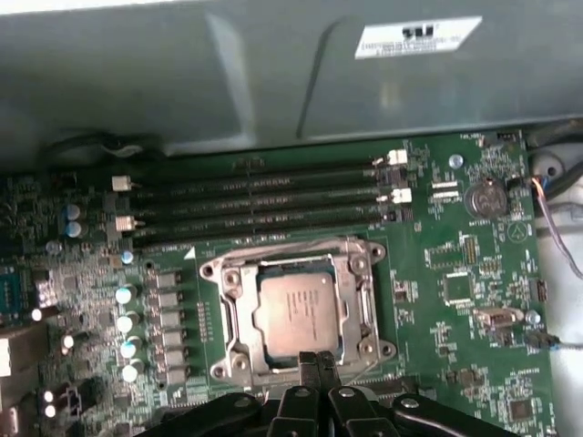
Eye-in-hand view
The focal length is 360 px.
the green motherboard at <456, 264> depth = 206 millimeters
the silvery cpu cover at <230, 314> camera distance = 195 millimeters
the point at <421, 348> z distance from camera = 204 millimeters
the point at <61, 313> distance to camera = 194 millimeters
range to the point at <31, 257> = 194 millimeters
